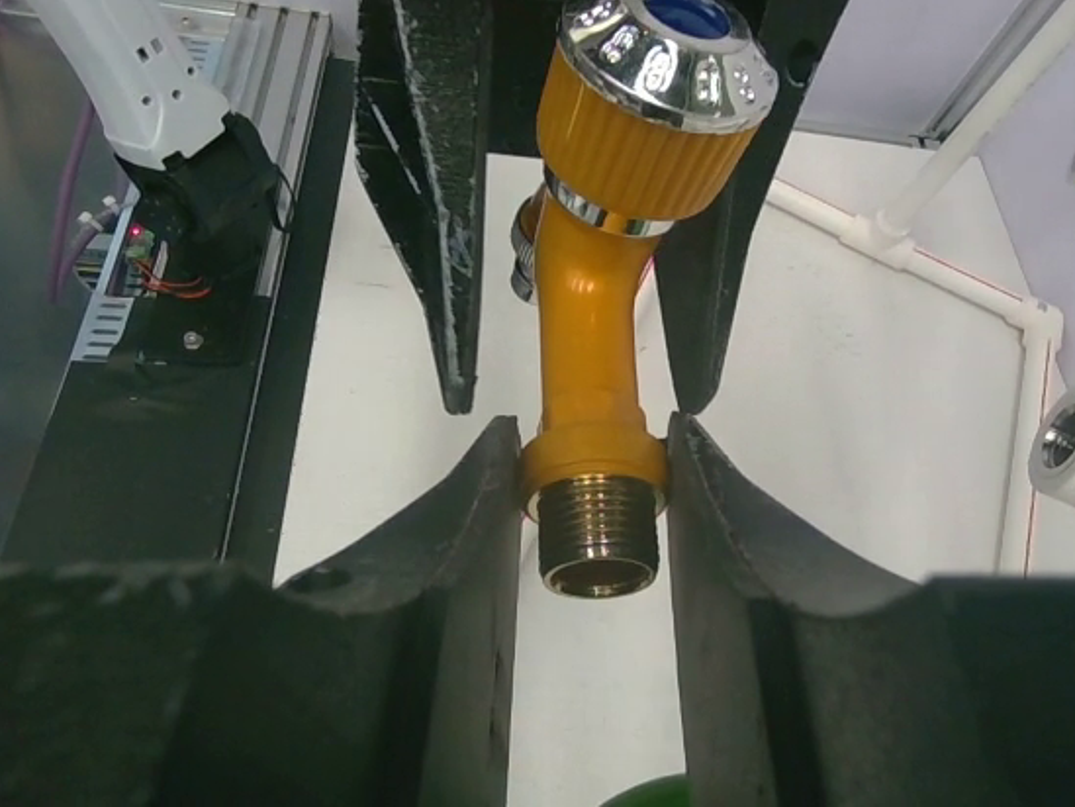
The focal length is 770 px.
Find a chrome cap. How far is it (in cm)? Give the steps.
Pixel: (656, 44)
Opposite edges: (564, 12), (775, 91)
Apparent span = √((775 - 564)² + (91 - 12)²) = 225 px
Real span ≈ 3.7 cm
Distance = focal length × real span / apparent span = 770 × 3.7 / 225 = 12.7 cm
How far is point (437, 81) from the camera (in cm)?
14.3
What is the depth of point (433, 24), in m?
0.138
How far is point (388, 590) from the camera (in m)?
0.073
